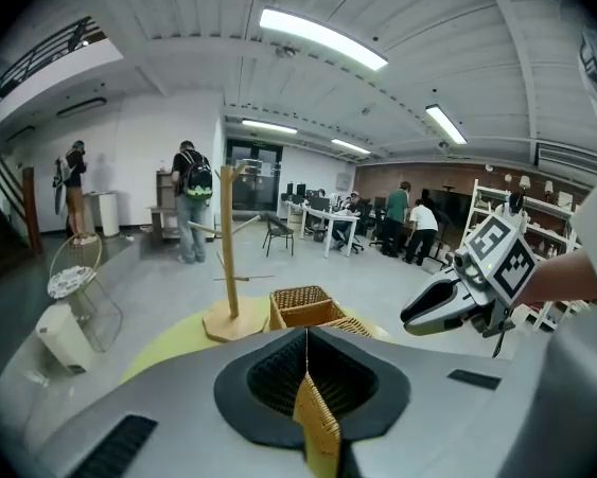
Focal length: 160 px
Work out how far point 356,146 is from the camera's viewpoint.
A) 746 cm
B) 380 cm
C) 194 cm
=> B) 380 cm
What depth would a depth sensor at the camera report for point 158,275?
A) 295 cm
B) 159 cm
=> B) 159 cm
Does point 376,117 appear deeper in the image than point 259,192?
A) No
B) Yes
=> A) No
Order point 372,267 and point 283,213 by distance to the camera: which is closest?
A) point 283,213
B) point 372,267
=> B) point 372,267
